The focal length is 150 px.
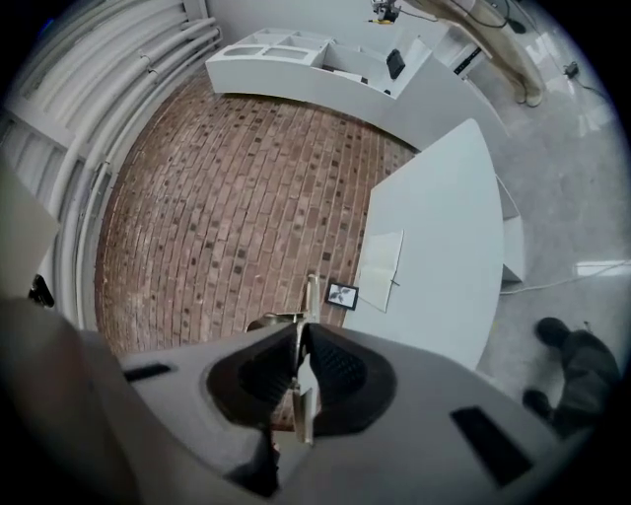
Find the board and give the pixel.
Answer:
(308,302)

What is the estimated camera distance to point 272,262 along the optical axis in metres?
0.704

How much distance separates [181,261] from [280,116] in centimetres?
102.3

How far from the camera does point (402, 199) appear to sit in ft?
1.646

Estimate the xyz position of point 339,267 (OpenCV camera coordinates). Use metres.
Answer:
(0.152, 0.083, 0.758)

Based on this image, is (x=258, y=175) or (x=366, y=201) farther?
(x=366, y=201)

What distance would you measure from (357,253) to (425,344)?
0.548 metres

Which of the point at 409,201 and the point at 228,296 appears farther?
the point at 228,296

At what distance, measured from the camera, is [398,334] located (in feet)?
1.211

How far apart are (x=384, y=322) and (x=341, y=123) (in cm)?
115.4

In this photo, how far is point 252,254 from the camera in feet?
2.264

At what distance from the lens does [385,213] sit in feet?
2.012

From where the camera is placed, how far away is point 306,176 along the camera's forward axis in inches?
29.52

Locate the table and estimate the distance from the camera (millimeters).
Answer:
[445, 247], 297 millimeters

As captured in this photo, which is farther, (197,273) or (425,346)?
(197,273)

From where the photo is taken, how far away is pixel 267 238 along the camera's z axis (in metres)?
0.705

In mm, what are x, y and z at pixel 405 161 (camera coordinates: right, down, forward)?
(693, -657, 876)

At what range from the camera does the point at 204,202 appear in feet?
2.152

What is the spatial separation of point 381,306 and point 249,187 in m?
0.794
